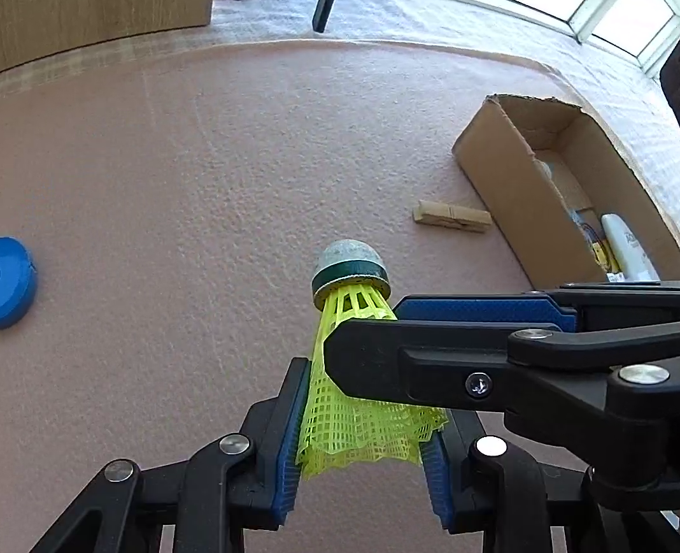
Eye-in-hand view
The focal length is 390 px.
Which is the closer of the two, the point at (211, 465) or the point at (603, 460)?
the point at (603, 460)

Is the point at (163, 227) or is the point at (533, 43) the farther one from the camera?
the point at (533, 43)

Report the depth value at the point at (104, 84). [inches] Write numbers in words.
nine inches

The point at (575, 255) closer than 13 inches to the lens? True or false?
true

